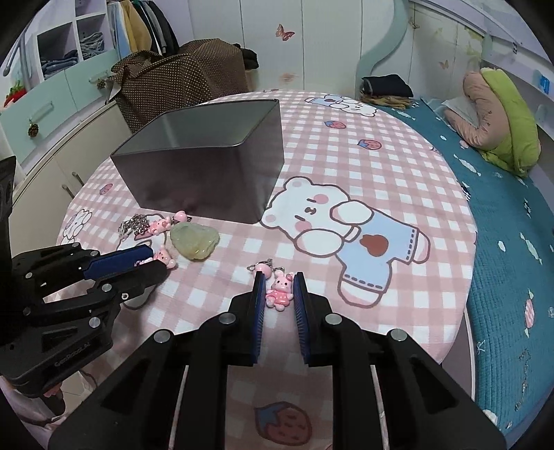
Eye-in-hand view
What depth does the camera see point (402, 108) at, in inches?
About 40.1 inches.

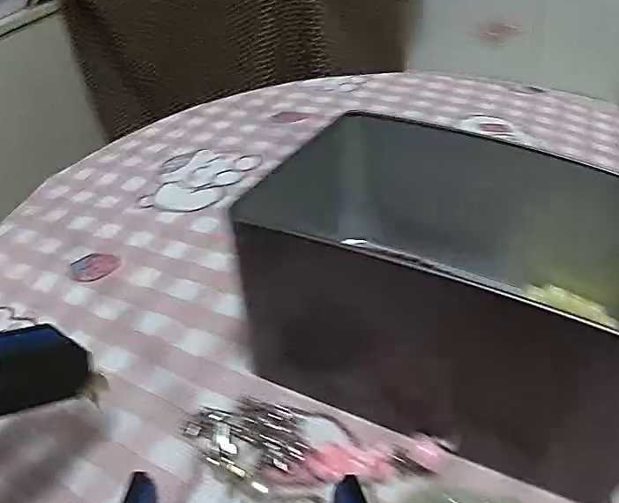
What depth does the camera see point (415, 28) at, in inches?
About 57.0 inches.

